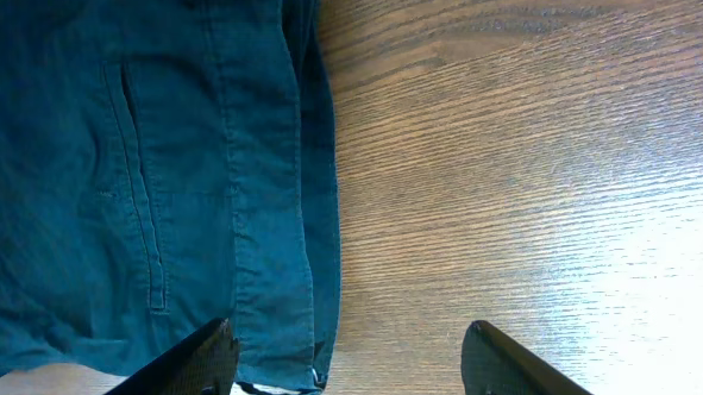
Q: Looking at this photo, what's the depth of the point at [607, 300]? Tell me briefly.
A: The depth is 6.9 inches.
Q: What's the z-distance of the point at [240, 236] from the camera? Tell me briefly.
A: 8.0 inches from the camera.
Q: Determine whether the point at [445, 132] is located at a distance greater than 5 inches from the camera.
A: yes
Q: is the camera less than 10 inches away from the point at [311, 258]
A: yes
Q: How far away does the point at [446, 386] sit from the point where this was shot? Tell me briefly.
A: It's roughly 8.3 inches from the lens.
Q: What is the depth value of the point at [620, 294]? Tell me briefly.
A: Estimated at 6.9 inches.
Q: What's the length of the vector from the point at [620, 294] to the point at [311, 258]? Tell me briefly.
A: Approximately 5.7 inches.
